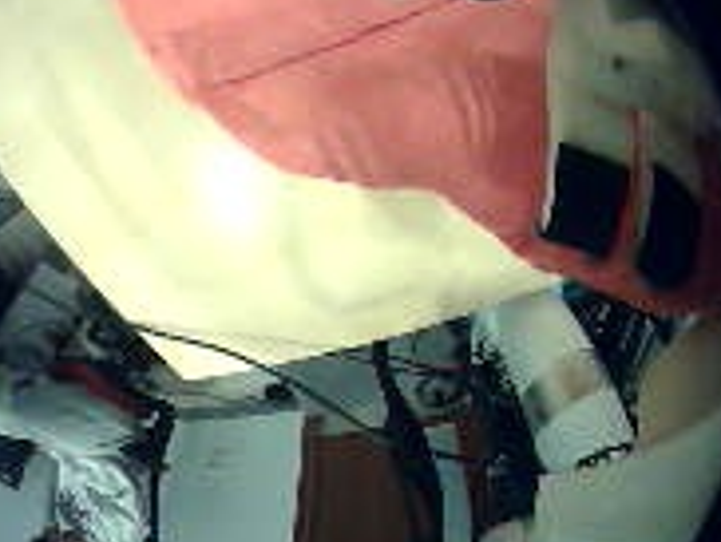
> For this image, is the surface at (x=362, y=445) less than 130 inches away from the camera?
yes
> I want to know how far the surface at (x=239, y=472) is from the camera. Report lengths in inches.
about 51.9 inches
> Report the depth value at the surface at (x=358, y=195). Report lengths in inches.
about 8.9 inches
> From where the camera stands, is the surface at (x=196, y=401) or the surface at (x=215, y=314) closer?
the surface at (x=215, y=314)
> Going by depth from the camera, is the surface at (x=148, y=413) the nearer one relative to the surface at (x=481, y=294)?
no
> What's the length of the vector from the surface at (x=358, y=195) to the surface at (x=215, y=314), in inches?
about 7.1 inches
